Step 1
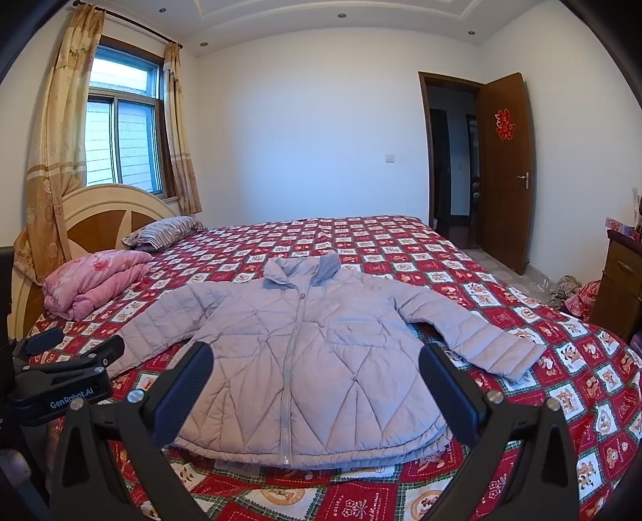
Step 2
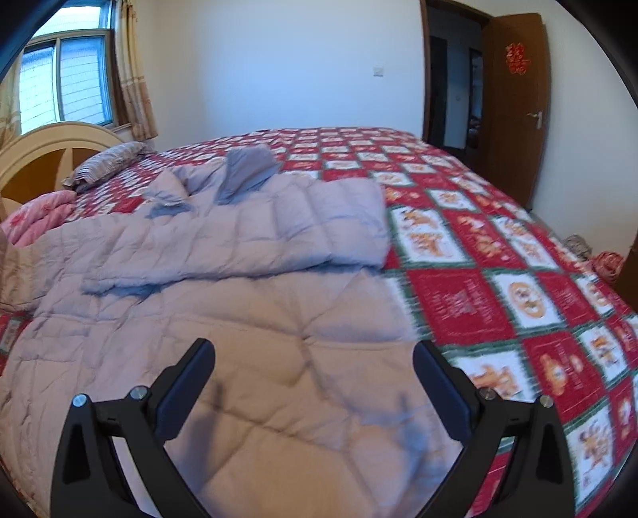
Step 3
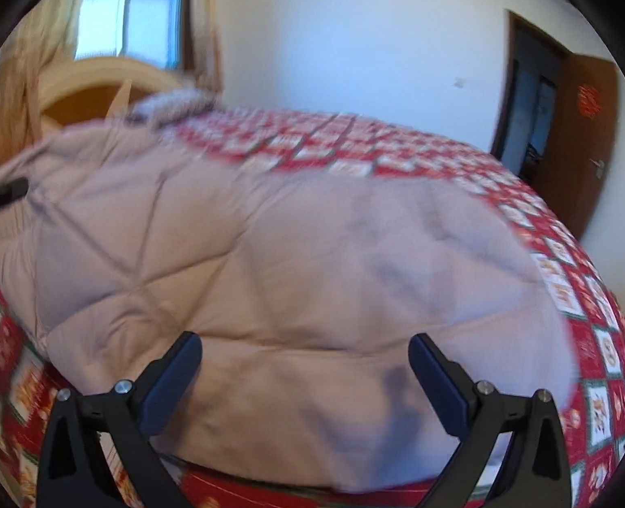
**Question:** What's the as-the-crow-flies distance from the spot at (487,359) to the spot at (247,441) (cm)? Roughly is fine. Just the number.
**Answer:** 12

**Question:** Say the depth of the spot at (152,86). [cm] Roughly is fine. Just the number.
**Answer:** 105

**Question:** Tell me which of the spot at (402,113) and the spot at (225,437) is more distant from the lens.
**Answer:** spot at (402,113)

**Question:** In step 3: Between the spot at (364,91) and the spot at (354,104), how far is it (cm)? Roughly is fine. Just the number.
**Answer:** 15

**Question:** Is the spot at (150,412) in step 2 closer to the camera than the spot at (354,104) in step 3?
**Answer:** Yes

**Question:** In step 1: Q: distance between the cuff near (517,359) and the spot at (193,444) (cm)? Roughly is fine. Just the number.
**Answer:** 56

